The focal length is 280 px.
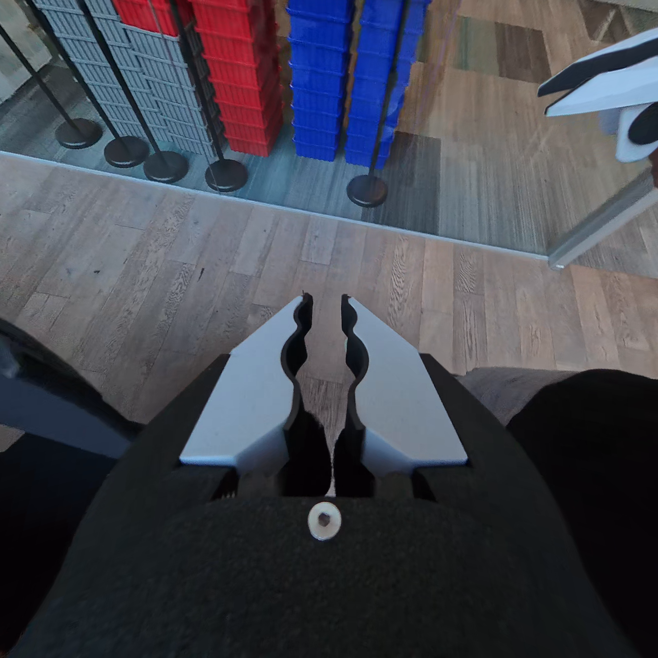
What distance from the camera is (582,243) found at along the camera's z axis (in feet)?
4.460

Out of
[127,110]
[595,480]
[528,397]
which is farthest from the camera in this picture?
[127,110]

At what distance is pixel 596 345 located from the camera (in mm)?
1382

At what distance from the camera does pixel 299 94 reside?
1.442 m

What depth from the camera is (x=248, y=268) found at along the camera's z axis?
1.419 m

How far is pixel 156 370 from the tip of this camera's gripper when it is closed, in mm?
1296

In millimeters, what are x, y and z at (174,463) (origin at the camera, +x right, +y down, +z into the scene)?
(-35, 31, 63)

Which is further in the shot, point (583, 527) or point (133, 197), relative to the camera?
point (133, 197)

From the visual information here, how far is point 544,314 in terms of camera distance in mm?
1432

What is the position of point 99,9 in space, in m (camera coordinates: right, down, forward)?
(-0.997, -1.388, 1.200)

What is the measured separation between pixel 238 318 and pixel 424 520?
1.339 m

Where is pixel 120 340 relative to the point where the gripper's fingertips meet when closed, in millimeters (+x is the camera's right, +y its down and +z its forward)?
(-930, 64, 1080)

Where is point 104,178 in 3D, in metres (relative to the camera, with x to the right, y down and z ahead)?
(-1.281, -0.860, 1.577)

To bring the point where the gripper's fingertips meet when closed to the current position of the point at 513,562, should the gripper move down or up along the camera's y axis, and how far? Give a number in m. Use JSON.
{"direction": "down", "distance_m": 0.052}

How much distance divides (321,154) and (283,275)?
89.7 cm

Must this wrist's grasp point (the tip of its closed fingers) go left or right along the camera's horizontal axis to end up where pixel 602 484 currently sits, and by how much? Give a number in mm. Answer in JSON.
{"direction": "right", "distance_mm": 164}

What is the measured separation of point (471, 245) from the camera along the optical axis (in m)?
1.577

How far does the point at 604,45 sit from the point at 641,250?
2504 mm

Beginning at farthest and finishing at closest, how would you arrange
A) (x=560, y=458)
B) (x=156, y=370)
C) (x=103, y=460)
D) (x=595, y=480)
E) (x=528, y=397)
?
(x=156, y=370)
(x=103, y=460)
(x=528, y=397)
(x=560, y=458)
(x=595, y=480)

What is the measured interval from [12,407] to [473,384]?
0.528m

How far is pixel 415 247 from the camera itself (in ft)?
5.065

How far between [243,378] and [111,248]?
175.8cm

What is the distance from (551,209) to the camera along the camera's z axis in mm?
1728

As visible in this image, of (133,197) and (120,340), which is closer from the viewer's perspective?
(120,340)

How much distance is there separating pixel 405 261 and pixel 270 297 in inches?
29.47

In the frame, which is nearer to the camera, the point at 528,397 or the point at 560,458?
the point at 560,458

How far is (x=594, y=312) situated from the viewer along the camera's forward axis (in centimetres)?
145.8
